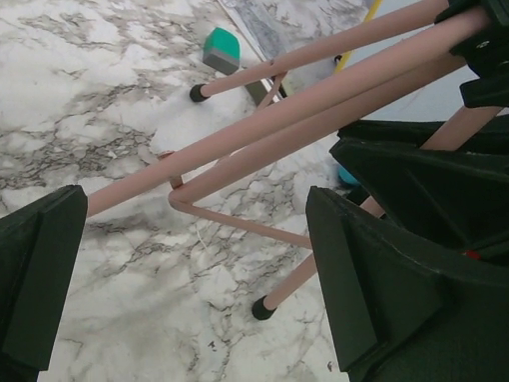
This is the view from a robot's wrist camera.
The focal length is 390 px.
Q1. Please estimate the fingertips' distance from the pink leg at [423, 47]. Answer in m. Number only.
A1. 0.113

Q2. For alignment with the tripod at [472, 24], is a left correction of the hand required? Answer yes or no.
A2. no

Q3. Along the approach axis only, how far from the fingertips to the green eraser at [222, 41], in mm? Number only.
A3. 328

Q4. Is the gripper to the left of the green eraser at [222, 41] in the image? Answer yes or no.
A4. yes

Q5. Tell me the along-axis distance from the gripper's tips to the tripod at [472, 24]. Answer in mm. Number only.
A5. 57

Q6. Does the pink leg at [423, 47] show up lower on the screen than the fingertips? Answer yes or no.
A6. no

